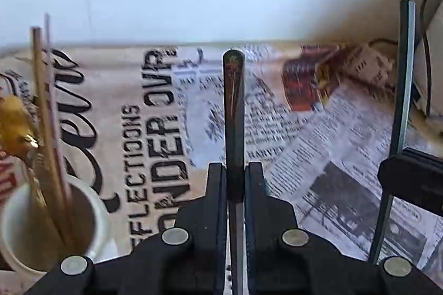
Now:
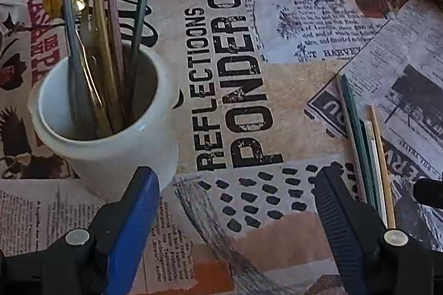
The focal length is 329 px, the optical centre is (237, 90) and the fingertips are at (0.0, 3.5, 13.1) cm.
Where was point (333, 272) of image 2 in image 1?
out of view
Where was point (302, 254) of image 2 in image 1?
out of view
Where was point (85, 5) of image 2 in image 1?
[34, 142]
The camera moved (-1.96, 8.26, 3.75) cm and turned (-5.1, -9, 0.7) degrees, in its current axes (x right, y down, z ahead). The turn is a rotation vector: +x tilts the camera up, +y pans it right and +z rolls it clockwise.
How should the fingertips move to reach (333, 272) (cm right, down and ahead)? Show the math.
Same point in image 1: out of view, so can't triangulate
Estimated depth ≈ 20.5 cm
Right of the camera ≈ 7.0 cm
Down from the camera ≈ 13.2 cm
From the fingertips = (right, down, depth) − fingertips = (7.0, 13.2, 20.5) − (0.0, 3.5, 13.1) = (7.0, 9.7, 7.4) cm
If I closed now, would that point be between the fingertips? no
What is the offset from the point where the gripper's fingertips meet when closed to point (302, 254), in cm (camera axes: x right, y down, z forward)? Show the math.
Same point in image 1: out of view, so can't triangulate
Estimated depth ≈ 21.4 cm
Right of the camera ≈ 4.7 cm
Down from the camera ≈ 11.9 cm
From the fingertips = (right, down, depth) − fingertips = (4.7, 11.9, 21.4) − (0.0, 3.5, 13.1) = (4.7, 8.4, 8.3) cm
If I closed now, would that point be between the fingertips? no
